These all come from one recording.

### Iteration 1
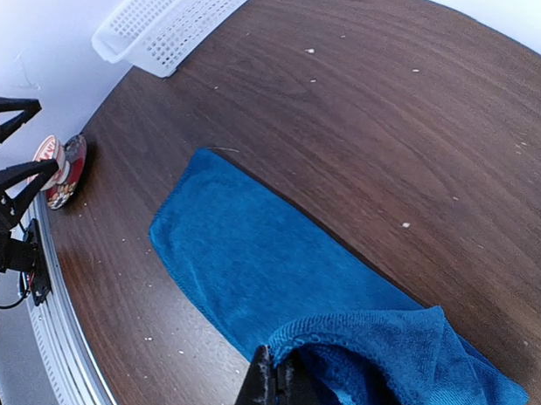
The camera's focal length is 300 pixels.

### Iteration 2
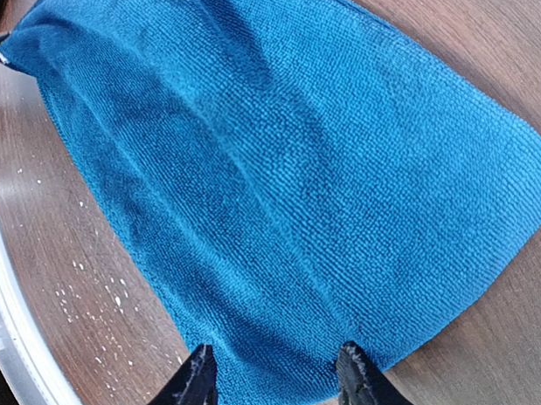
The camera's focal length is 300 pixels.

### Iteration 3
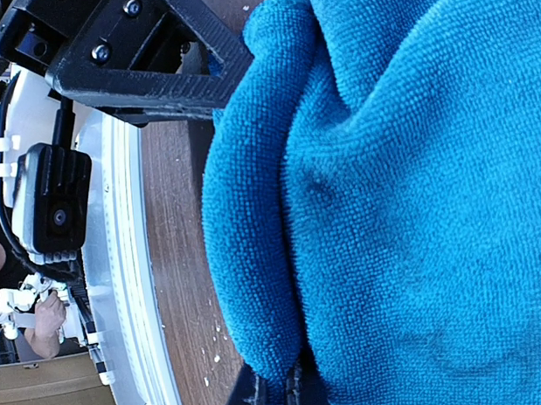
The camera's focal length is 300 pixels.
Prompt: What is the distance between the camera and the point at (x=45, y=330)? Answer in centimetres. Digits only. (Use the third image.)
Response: 67.2

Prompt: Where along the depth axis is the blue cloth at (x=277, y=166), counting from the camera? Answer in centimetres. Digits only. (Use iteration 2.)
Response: 9.7

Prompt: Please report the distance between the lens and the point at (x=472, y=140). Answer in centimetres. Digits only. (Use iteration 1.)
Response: 23.9

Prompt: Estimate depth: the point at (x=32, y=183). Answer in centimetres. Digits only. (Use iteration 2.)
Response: 18.7

